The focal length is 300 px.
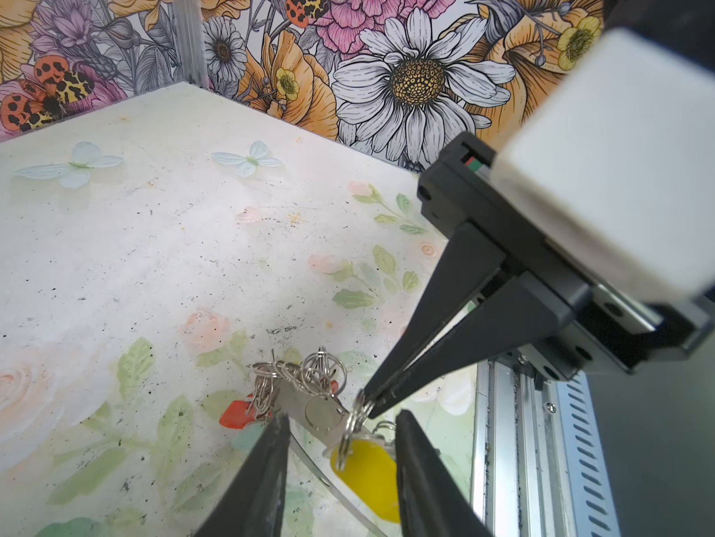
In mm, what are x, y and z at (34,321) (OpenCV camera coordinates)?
(-303, 46, 269)

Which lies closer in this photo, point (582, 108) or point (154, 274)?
point (582, 108)

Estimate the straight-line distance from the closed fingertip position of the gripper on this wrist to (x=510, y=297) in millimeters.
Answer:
70

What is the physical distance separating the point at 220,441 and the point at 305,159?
1.471ft

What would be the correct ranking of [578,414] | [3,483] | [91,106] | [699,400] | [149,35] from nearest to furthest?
[3,483] < [578,414] < [699,400] < [91,106] < [149,35]

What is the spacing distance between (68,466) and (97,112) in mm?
546

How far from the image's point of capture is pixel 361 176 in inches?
21.95

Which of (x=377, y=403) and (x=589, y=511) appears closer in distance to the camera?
(x=377, y=403)

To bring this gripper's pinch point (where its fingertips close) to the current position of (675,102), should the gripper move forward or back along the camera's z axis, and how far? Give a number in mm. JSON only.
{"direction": "back", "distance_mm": 58}

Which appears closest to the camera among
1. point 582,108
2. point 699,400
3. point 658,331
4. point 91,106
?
point 582,108

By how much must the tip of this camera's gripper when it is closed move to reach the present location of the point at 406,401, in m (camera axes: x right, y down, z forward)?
(0.054, 0.075, 0.212)

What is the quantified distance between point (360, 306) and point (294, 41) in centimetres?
55.5

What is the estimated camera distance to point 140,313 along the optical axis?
297mm

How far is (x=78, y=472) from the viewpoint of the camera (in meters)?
0.214

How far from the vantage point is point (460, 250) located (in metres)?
0.114

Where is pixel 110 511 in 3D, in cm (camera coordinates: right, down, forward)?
(-17.2, 15.8, 20.6)

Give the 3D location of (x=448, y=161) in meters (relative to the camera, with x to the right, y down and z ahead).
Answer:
(0.036, -0.040, 0.119)

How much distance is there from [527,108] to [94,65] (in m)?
0.790

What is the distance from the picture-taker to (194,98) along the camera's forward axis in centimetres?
61.3

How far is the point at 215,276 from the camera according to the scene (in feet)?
1.136

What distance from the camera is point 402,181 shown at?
577mm

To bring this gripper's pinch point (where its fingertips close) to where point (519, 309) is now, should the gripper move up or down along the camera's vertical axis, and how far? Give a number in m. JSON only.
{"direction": "up", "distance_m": 0.035}

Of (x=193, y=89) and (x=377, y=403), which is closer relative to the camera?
(x=377, y=403)

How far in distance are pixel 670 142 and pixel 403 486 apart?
3.55 inches

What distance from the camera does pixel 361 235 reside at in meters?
0.452

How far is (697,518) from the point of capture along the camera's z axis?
0.305m

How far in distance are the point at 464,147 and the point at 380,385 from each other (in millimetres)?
96
